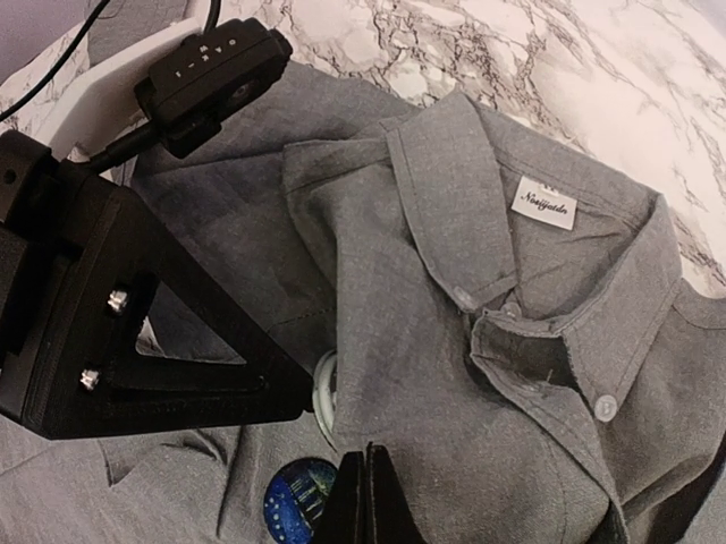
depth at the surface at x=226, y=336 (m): 0.101
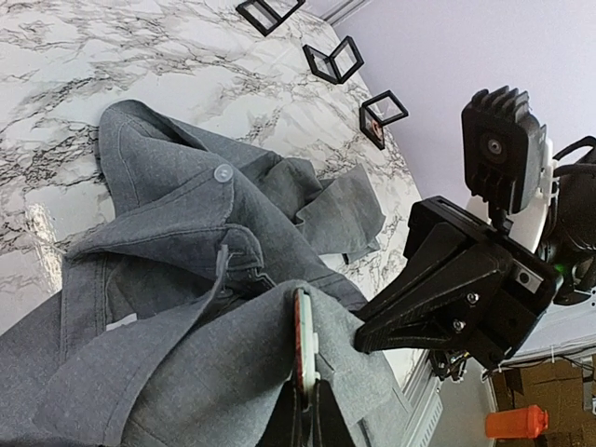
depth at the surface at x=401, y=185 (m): 0.612
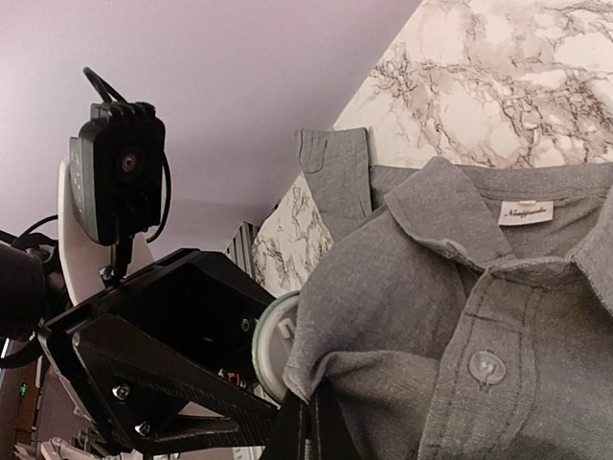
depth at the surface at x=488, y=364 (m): 0.101
